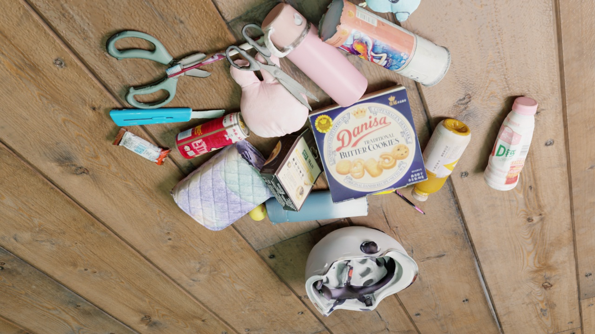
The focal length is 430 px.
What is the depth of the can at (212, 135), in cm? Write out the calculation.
Edge pixels: (177, 149), (245, 123)
Physical size across the line of sight ~ 13.5 cm
Apparent size = sqrt((245 - 177)**2 + (149 - 123)**2) = 73 px
Depth = focal length * physical size / apparent size = 430 * 13.5 / 73 = 79.5 cm
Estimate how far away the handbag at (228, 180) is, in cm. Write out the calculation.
Edge pixels: (183, 211), (264, 158)
Physical size across the line of sight ~ 19.8 cm
Apparent size = sqrt((264 - 183)**2 + (211 - 158)**2) = 97 px
Depth = focal length * physical size / apparent size = 430 * 19.8 / 97 = 87.8 cm
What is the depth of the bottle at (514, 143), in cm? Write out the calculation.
Edge pixels: (527, 96), (496, 190)
Physical size across the line of sight ~ 19.7 cm
Apparent size = sqrt((527 - 496)**2 + (190 - 96)**2) = 99 px
Depth = focal length * physical size / apparent size = 430 * 19.7 / 99 = 85.6 cm
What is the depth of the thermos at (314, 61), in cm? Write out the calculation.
Edge pixels: (265, 16), (359, 99)
Physical size across the line of sight ~ 20.3 cm
Apparent size = sqrt((359 - 265)**2 + (99 - 16)**2) = 125 px
Depth = focal length * physical size / apparent size = 430 * 20.3 / 125 = 69.8 cm
